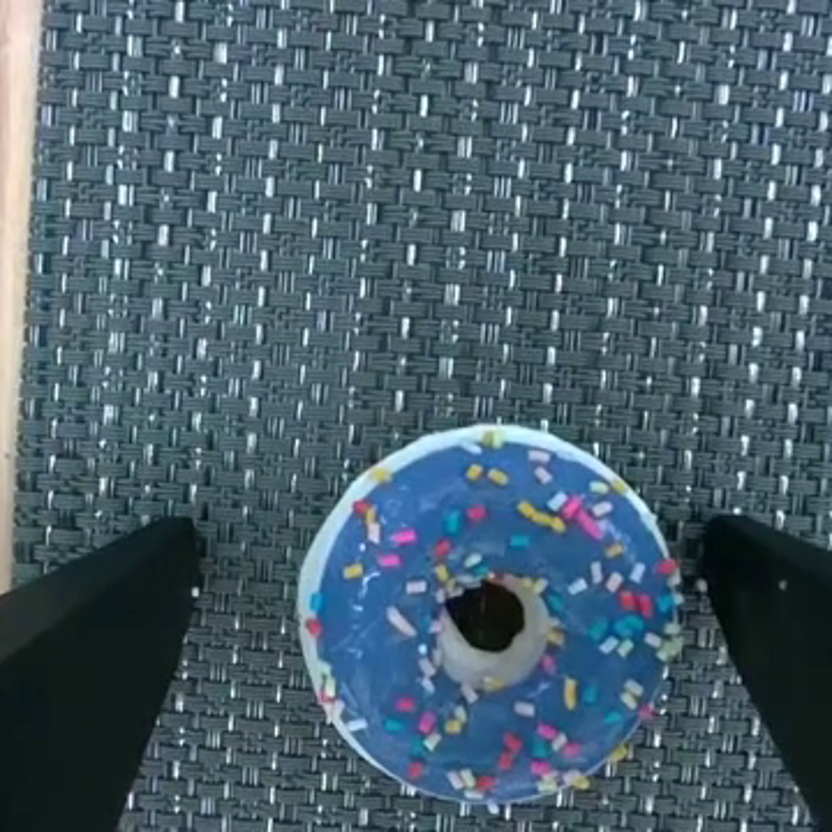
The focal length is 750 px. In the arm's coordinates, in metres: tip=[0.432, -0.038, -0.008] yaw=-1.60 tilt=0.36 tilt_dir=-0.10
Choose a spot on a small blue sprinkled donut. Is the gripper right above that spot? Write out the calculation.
Small blue sprinkled donut: pixel (488, 599)
Where the gripper would land: (457, 556)
Offset right in the image ≈ 0.002 m
Offset up in the image ≈ -0.003 m
Image right, in the arm's axes = (cos(yaw), sin(yaw)) = (cos(-1.60), sin(-1.60)) = (-0.029, -1.000)
Image up, in the arm's axes = (-sin(yaw), cos(yaw)) = (1.000, -0.029)
Move = offset right · image right + offset up · image up = 0.002 · (-0.029, -1.000) + (-0.003) · (1.000, -0.029) = (-0.003, -0.002) m
Goal = tip + move = (0.432, -0.038) + (-0.003, -0.002) = (0.429, -0.040) m
Length of the move = √((-0.003)² + (-0.002)²) = 0.004 m
Lined up (within 0.02 m)? 0.004 < 0.02, so yes
